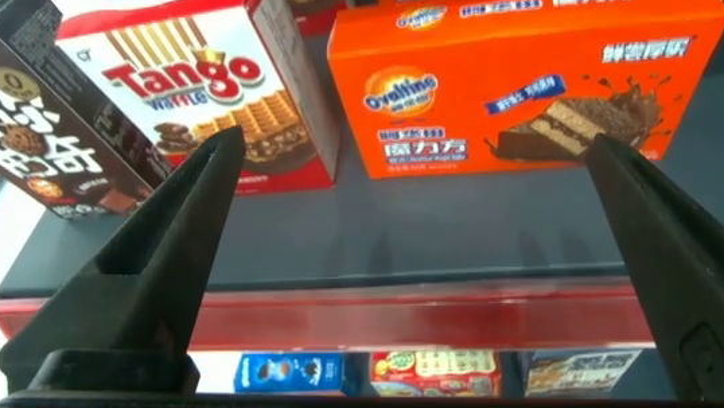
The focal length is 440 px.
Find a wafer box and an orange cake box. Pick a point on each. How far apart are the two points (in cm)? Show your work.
Wafer box: at (187, 49), depth: about 19.8 cm
Orange cake box: at (486, 82), depth: about 21.3 cm
Gap in the image plane: about 14.0 cm
Depth gap = 21.3 - 19.8 = 1.5 cm
Straight-line distance = sqrt(gap in the image plane^2 + depth gap^2) = sqrt(14.0^2 + 1.5^2) = 14.1 cm
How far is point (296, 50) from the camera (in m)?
0.233
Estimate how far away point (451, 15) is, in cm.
20.6
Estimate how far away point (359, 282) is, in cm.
24.3
